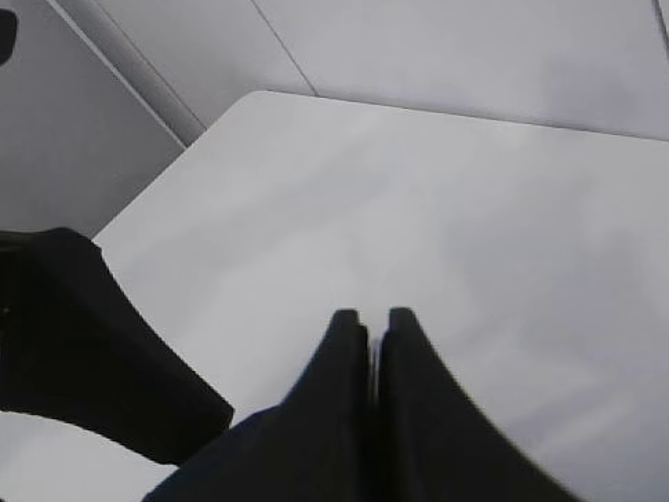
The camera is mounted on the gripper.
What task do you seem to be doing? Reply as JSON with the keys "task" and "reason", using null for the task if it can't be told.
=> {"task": null, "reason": "no object is clearly being handled on the bare white surface"}
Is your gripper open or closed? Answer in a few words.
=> Closed, or very nearly so
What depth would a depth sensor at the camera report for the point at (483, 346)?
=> Roughly 36.6 cm.
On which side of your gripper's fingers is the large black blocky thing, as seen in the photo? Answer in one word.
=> Left
